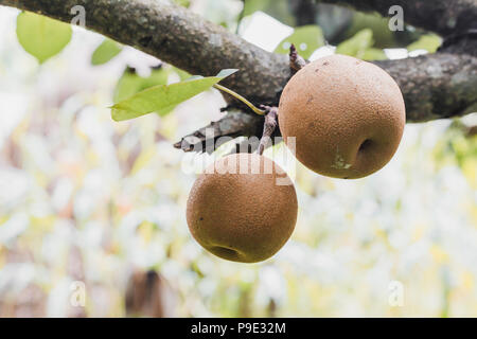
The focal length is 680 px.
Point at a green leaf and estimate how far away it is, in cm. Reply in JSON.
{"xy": [163, 96], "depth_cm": 39.1}
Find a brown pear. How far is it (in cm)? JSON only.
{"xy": [342, 117], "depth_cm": 39.0}
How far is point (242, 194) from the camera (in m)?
0.417
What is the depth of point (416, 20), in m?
0.646
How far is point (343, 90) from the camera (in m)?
0.392
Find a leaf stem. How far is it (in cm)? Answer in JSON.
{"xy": [240, 99], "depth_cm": 47.4}
